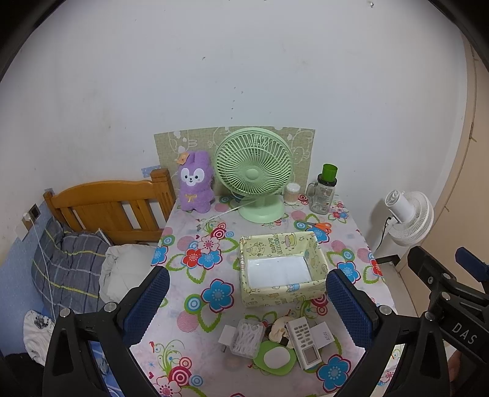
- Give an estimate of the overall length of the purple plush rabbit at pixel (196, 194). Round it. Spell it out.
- twenty-two centimetres
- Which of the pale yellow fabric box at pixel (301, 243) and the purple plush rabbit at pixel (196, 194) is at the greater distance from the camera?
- the purple plush rabbit
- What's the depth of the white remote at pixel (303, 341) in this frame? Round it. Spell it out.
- thirty-two centimetres
